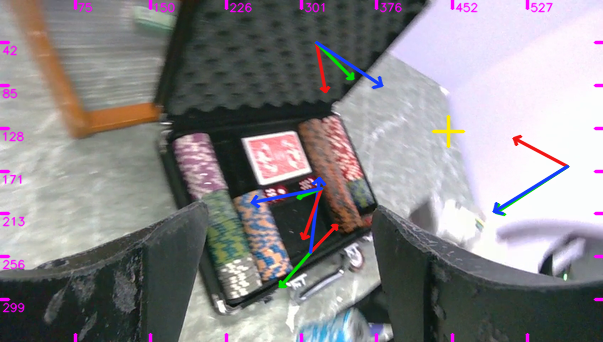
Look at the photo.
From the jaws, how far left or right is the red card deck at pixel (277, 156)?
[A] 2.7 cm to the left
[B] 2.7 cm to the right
A
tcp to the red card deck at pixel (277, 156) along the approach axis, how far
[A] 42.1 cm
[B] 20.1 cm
B
